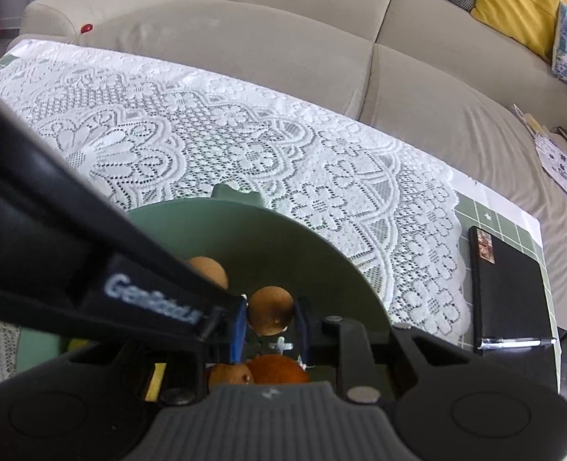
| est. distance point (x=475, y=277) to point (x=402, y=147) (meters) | 0.24 |
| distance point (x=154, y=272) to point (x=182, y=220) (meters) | 0.15 |
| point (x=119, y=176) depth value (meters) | 0.29 |
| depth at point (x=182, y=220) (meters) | 0.19 |
